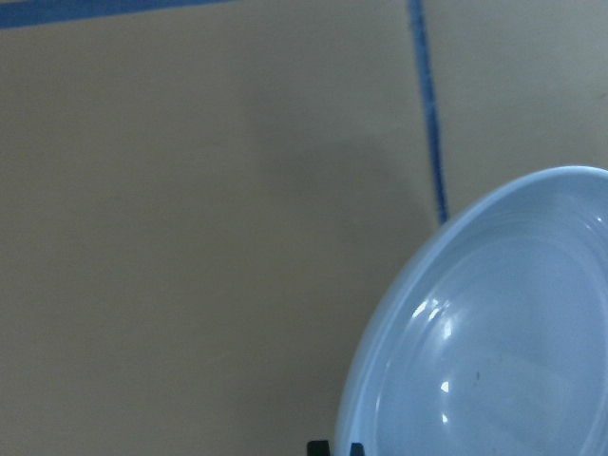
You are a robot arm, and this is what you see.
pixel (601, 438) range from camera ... 21.8cm
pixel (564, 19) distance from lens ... 27.8cm
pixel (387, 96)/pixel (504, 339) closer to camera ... Pixel (504, 339)
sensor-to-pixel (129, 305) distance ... 19.8cm
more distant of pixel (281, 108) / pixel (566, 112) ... Pixel (566, 112)
